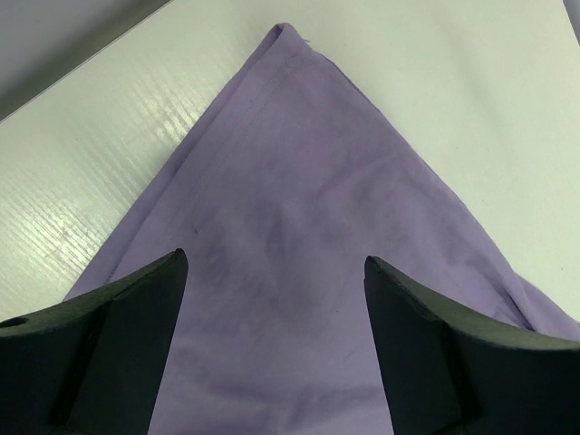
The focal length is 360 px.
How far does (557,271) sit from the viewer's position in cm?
32.2

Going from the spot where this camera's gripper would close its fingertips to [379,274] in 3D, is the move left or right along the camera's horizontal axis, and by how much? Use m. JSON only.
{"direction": "right", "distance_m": 0.038}

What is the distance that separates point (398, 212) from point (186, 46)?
0.592 ft

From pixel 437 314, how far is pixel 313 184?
0.539ft

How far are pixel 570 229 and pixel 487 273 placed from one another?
0.098 metres

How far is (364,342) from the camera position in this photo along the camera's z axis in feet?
0.890

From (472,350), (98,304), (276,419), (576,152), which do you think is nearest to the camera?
(472,350)

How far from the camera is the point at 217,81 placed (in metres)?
0.214

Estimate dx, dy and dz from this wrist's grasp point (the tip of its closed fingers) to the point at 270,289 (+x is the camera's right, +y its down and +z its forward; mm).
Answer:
(-7, 30, 94)

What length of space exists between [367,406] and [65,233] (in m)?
0.251

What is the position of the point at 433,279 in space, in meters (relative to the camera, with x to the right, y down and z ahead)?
(0.115, 0.048, 0.281)

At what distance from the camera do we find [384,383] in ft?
0.390

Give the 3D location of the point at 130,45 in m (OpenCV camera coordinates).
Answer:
(-0.089, -0.098, 0.198)

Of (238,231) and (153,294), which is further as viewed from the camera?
(238,231)

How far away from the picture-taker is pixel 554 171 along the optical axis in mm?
303

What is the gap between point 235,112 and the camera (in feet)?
0.722

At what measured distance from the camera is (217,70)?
0.214 metres

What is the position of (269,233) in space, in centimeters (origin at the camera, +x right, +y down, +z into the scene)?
(-1.3, 0.9, 23.7)

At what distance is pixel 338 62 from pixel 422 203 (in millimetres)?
120

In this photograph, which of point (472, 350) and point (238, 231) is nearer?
point (472, 350)

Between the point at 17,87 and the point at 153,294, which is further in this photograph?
the point at 17,87

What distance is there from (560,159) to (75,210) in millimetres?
374

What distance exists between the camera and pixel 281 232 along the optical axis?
0.786ft

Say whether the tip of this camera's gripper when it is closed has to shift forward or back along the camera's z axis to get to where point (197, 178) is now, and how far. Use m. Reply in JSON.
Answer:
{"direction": "forward", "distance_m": 0.070}

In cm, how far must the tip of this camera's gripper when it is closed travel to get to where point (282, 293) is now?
10.2

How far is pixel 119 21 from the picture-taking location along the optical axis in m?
0.197

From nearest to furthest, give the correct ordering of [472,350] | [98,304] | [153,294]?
[472,350] → [98,304] → [153,294]
